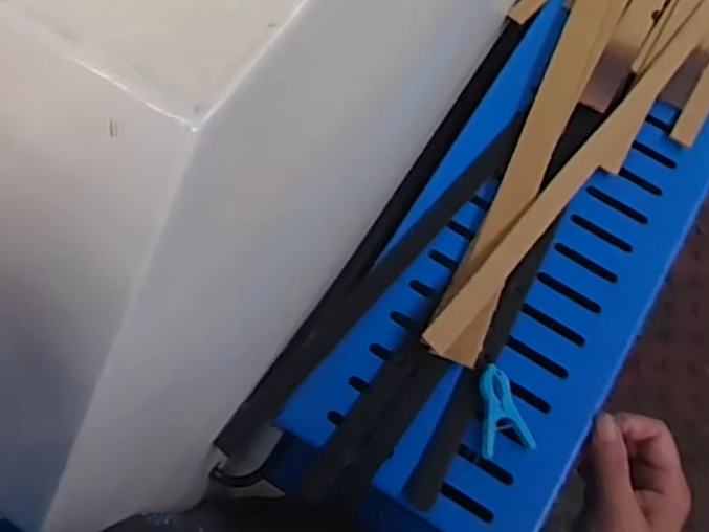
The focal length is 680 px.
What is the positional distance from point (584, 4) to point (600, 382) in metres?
0.277

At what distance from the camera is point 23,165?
0.221 metres

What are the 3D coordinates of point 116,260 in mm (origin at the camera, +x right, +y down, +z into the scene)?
(-76, -2, 217)

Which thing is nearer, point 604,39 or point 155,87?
point 155,87

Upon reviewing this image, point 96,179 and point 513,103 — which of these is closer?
point 96,179

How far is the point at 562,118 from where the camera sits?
0.466 m

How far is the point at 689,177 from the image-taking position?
1.552 feet

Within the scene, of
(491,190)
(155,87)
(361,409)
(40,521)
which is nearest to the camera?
(155,87)

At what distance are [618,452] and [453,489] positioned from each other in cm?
10.2

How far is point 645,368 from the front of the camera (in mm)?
704

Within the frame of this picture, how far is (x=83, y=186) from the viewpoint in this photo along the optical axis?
0.706 ft

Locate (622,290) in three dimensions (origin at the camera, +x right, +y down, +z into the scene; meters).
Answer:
(0.177, 0.016, 0.447)

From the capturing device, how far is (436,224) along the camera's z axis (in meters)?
0.458

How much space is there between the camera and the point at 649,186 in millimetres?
474

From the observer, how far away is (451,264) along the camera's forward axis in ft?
1.466

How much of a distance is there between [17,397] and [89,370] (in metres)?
0.033

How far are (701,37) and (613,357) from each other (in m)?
0.256

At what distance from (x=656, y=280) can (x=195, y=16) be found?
14.12 inches

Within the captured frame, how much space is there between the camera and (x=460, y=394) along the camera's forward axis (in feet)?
1.373

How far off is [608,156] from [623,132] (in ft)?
0.069

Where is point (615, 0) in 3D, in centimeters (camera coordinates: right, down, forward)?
(19.2, -19.6, 49.9)

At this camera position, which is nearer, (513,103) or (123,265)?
(123,265)

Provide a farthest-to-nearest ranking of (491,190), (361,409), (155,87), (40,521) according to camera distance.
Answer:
(491,190) > (361,409) > (40,521) > (155,87)
